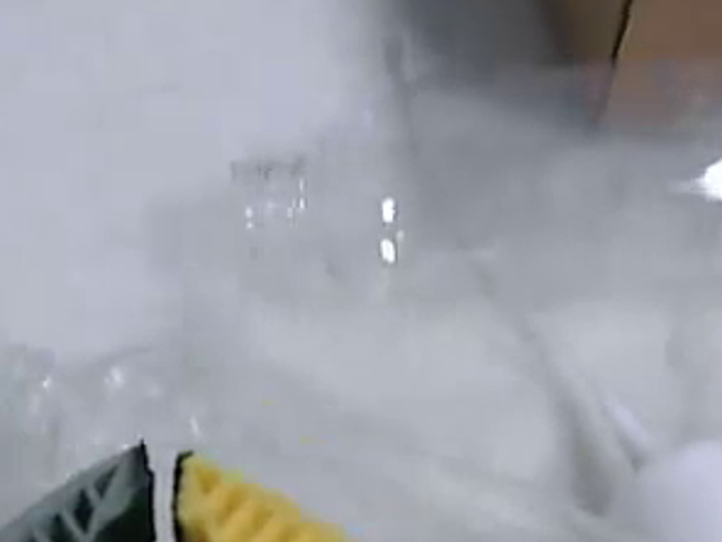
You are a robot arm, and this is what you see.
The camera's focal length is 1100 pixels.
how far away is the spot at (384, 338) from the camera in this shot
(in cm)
Roughly 21.0 centimetres from the viewpoint.
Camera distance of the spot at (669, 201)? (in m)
That's 0.223 metres.
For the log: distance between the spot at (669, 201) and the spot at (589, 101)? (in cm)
Roughly 2.7 centimetres in a straight line.
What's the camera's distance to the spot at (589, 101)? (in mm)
That's 235 millimetres.
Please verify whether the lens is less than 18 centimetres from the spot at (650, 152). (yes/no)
No.
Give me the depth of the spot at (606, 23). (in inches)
Looks like 8.6 inches.
